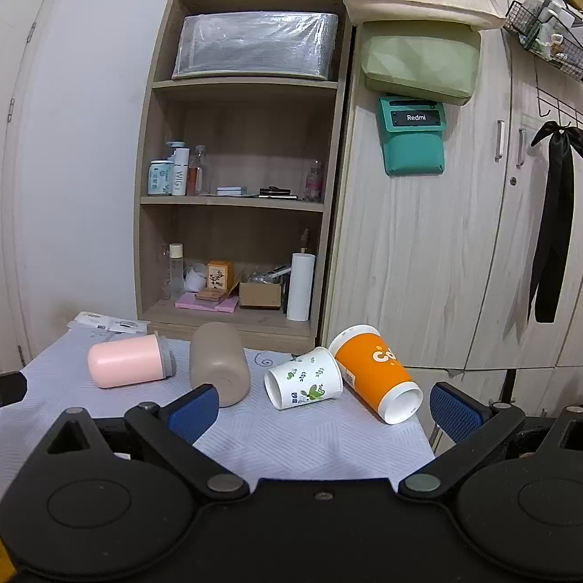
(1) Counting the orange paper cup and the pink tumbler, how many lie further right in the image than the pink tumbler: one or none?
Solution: one
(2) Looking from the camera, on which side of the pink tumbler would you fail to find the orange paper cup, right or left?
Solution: left
